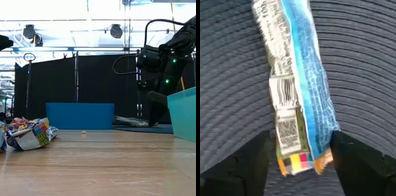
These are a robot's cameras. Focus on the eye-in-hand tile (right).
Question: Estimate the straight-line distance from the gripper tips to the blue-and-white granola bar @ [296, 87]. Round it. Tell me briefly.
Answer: Approximately 3 cm.

